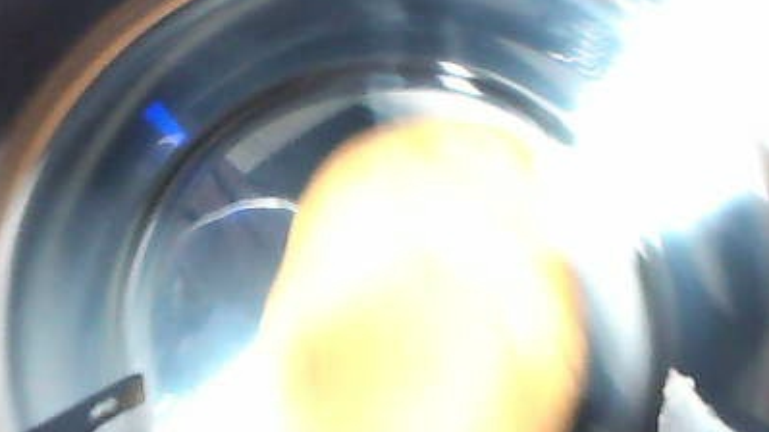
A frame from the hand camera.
What left-right and up-down translation of the end effector aligns it with the shiny pot bowl at (66,153), leaving depth alone in meters? Answer: left 0.071 and up 0.021
In the approach direction, what's the distance between the fingertips and the shiny pot bowl at (66,153) in meters? Leave out the unit. Answer: 0.061
How far to go forward till I'm level with the orange-brown potato at (423,367) in meters? Leave out the unit. Answer: 0.011
